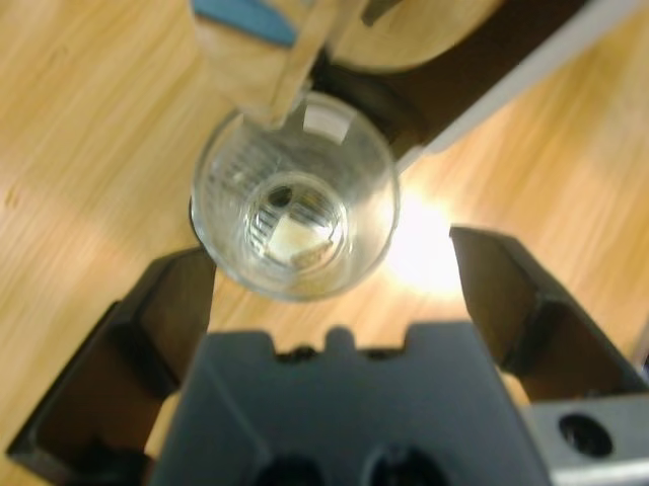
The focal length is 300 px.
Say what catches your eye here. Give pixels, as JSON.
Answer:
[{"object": "small clear glass tumbler", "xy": [295, 193]}, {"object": "white coffee machine", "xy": [477, 71]}]

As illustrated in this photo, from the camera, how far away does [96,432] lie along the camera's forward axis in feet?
0.203

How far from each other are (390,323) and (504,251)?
0.145 meters

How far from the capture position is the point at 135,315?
2.82 inches

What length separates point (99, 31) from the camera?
18.9 cm

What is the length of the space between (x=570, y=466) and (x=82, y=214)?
0.810ft

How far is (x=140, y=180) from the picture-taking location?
0.194 m

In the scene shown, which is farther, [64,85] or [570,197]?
[570,197]

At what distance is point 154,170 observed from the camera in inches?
7.68

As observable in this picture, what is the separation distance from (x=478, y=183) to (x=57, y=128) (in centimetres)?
29.3

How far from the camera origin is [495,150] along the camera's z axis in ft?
0.785

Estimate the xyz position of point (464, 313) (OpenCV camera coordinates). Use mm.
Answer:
(104, 39, 233)

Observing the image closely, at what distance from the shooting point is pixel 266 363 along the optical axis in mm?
52

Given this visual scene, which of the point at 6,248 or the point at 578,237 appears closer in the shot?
the point at 6,248

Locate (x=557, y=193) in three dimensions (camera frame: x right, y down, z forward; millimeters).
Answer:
(188, -57, 249)

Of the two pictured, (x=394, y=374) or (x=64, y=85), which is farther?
(x=64, y=85)

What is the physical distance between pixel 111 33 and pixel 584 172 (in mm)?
373

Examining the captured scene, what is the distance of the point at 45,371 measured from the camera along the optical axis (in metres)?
0.182
